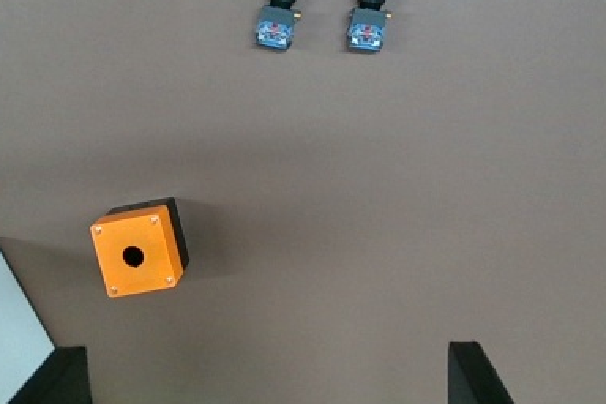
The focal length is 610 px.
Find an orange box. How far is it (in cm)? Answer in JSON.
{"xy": [139, 243], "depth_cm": 60.9}
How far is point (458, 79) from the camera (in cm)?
63.2
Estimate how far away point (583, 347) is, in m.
0.678
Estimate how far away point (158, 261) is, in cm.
61.2
